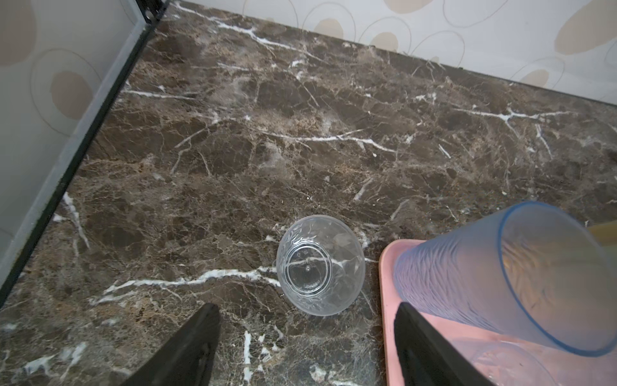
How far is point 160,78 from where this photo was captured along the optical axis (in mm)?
306

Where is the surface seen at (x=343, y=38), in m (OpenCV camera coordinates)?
(0.073, -0.281, 0.421)

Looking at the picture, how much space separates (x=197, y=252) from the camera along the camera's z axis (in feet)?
0.775

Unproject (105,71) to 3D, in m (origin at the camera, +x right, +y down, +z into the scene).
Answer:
(-0.313, -0.177, 0.337)

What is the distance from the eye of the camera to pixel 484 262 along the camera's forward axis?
0.440ft

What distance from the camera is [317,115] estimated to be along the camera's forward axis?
1.069ft

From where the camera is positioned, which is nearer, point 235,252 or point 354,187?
point 235,252

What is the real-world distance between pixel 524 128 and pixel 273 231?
47.2 centimetres

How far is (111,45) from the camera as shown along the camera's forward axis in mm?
342

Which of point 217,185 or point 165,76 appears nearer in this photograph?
point 217,185

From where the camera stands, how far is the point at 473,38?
40.6 centimetres

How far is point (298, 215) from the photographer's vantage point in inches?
10.52

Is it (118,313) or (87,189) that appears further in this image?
(87,189)

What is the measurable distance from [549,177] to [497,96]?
0.524 ft

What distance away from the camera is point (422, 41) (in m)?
0.416

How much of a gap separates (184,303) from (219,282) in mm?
37

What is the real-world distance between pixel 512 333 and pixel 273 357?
192 millimetres
